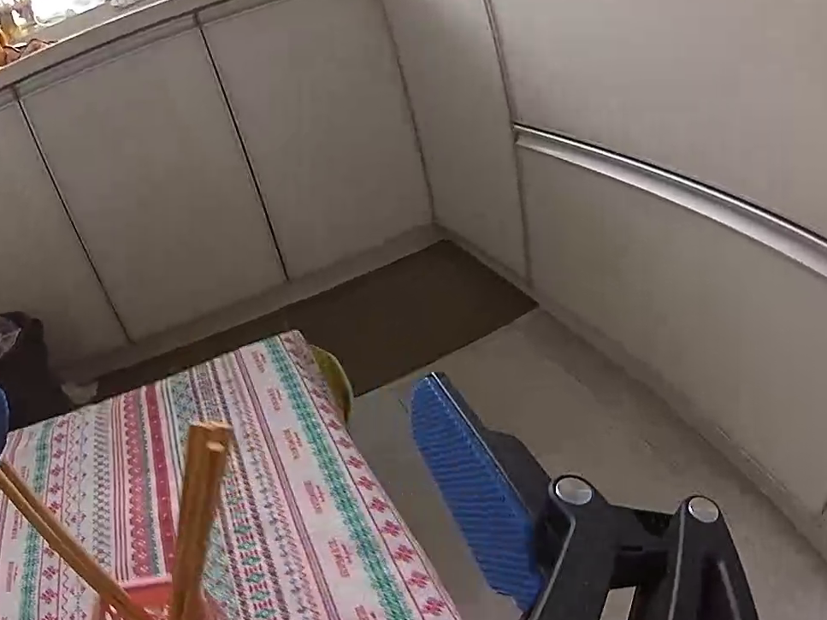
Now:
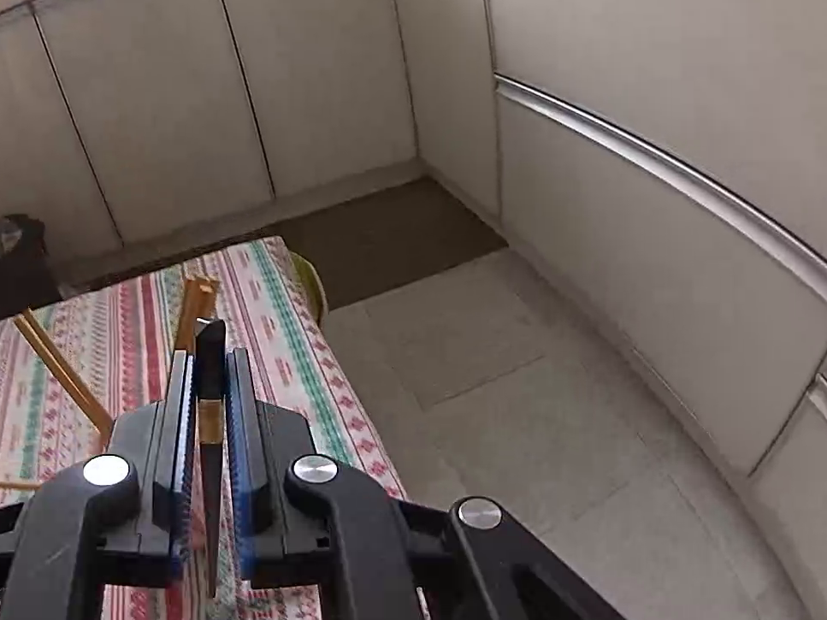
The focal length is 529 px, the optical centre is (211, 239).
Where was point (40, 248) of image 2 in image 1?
[40, 347]
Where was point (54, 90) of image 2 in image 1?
[44, 179]
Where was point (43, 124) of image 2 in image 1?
[35, 216]
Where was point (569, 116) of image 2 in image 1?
[598, 160]
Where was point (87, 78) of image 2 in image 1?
[79, 164]
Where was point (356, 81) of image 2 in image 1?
[363, 147]
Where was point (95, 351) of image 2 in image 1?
[97, 477]
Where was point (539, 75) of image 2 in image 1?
[561, 120]
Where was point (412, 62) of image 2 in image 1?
[421, 121]
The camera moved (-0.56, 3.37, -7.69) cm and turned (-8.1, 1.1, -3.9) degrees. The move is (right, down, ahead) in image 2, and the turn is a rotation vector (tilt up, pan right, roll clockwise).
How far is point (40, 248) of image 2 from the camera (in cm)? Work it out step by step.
Match in image 1: (40, 347)
Lens distortion: too large to triangulate
Depth ≈ 111.4 cm
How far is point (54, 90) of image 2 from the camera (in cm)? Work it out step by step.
Match in image 1: (44, 179)
Lens distortion: too large to triangulate
Depth ≈ 109.8 cm
